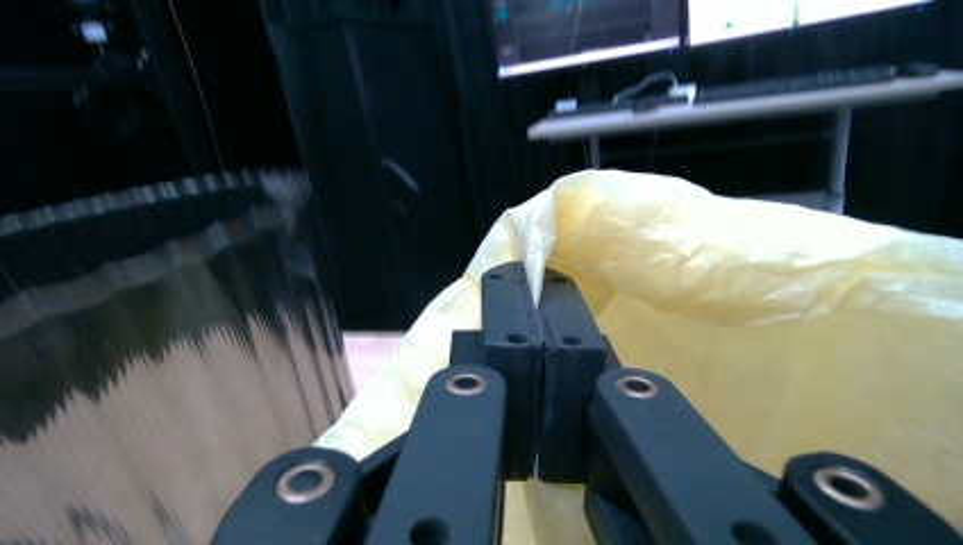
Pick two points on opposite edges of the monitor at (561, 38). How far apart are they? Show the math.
Physical size ≈ 60.0 cm
Edge pixels: (493, 38), (680, 38)
Size in pixels = 680 - 493 = 187 px
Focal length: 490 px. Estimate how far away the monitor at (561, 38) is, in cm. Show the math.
Distance from the camera = focal length * physical size / size in pixels = 490 * 60.0 / 187 = 157.2 cm
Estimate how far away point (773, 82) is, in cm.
134.5
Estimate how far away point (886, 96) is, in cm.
112.1
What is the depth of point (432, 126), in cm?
187.1
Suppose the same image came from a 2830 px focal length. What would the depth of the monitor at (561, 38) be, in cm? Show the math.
Distance from the camera = focal length * physical size / size in pixels = 2830 * 60.0 / 187 = 908.0 cm
